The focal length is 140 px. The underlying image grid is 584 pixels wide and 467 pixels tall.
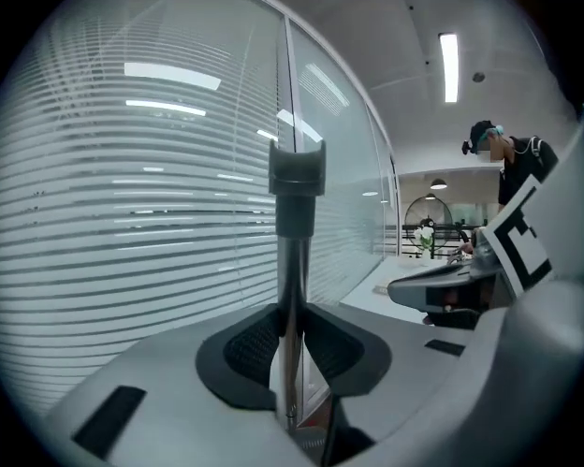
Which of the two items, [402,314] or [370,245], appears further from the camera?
[370,245]

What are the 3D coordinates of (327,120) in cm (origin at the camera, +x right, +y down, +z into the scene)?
(14.5, -47.2, 48.9)

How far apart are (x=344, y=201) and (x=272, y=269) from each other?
0.41 meters

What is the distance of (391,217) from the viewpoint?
1397 mm

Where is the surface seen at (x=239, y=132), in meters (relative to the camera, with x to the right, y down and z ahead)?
(-0.115, -0.221, 0.261)

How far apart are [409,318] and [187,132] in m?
0.72

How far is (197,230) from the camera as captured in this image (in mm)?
215

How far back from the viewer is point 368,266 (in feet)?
2.49

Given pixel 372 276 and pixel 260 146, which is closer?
pixel 260 146

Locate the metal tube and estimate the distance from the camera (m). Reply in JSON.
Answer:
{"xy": [294, 248], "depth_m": 0.076}

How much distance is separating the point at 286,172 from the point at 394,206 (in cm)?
209.6

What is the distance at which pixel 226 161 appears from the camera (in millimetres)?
248

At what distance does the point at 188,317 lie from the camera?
19.2cm

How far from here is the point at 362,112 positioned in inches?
36.65

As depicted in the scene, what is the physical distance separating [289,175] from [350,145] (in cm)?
77.4

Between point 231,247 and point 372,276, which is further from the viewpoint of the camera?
point 372,276

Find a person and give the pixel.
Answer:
(515,164)

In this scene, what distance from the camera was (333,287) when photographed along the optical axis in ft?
1.61

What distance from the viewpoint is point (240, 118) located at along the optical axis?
0.26m
